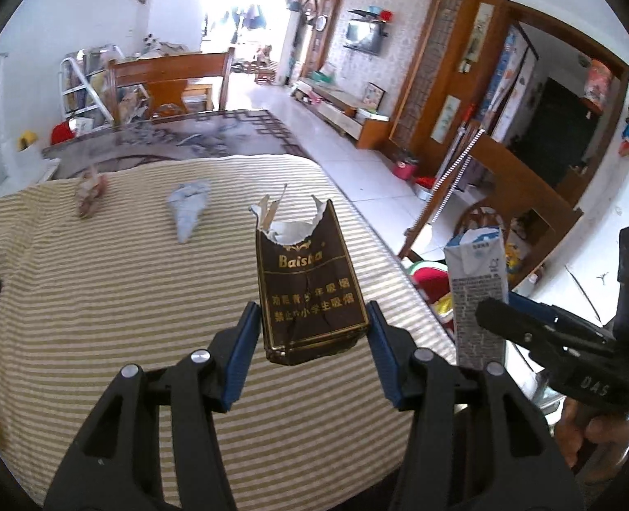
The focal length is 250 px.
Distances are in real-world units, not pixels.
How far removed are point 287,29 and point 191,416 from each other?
5.50 meters

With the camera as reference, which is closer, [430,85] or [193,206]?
[193,206]

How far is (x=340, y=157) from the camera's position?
91.52 inches

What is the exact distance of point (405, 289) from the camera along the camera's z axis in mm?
329

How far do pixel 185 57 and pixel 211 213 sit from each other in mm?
598

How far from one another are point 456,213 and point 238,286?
243.0cm

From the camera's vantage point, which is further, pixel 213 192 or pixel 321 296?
pixel 213 192

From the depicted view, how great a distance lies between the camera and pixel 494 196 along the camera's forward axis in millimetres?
561

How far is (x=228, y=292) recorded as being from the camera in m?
0.27

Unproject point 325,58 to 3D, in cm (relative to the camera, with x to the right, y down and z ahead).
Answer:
(18.8, -314.0, 312.7)

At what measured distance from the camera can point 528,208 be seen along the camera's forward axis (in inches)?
19.26

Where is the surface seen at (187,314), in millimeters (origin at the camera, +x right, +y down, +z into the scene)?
(-136, 65, 242)

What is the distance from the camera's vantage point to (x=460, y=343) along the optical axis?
0.14m

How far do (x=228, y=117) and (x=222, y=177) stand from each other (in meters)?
0.34

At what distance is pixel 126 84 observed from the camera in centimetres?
46.0

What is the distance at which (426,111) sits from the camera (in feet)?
6.55

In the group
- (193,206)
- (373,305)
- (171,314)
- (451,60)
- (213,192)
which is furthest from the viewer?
(451,60)

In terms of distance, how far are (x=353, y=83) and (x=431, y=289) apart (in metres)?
3.33

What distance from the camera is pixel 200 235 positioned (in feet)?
1.04

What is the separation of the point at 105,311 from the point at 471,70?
2.66m

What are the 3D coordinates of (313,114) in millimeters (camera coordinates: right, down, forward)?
(-10, -1970, 3132)

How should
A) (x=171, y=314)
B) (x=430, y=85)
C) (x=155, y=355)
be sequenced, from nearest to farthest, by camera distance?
(x=155, y=355), (x=171, y=314), (x=430, y=85)

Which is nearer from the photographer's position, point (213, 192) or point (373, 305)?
point (373, 305)
